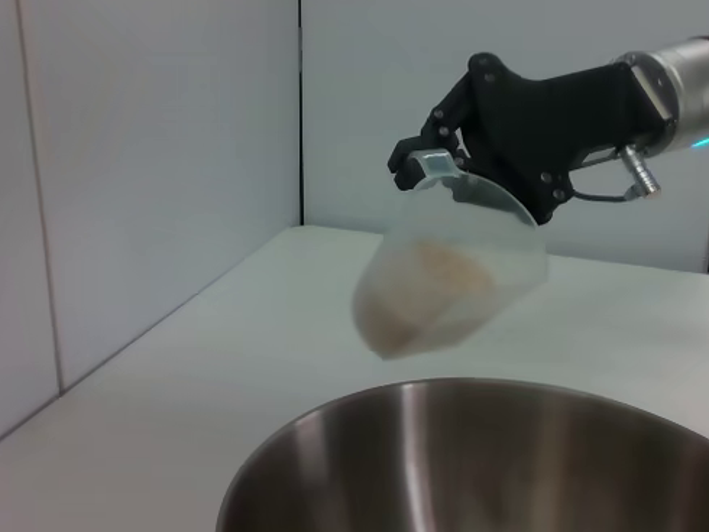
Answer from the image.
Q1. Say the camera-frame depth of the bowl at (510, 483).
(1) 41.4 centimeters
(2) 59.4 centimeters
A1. (1) 41.4 centimeters

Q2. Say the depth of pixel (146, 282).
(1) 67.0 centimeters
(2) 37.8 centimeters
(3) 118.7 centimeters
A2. (1) 67.0 centimeters

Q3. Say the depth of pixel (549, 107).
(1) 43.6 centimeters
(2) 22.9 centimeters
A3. (1) 43.6 centimeters

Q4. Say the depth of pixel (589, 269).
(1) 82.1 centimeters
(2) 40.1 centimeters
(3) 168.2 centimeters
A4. (1) 82.1 centimeters

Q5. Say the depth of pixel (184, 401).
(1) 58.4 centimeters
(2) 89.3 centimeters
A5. (1) 58.4 centimeters

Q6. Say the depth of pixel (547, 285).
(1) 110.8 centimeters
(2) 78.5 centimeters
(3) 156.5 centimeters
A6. (2) 78.5 centimeters

